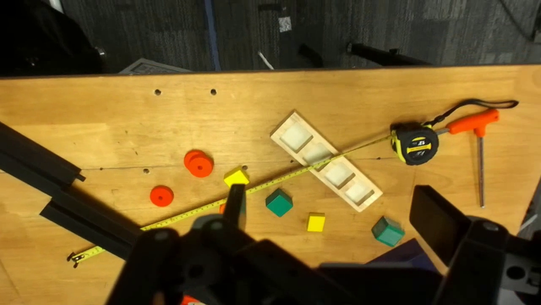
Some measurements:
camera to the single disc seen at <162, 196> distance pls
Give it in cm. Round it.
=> ~51 cm.
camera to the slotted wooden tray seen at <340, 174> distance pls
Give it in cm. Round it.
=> ~52 cm.
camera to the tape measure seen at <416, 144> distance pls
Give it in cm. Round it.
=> ~47 cm.
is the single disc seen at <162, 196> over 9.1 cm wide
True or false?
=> False.
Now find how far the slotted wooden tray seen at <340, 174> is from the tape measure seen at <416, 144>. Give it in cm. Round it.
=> ~13 cm.
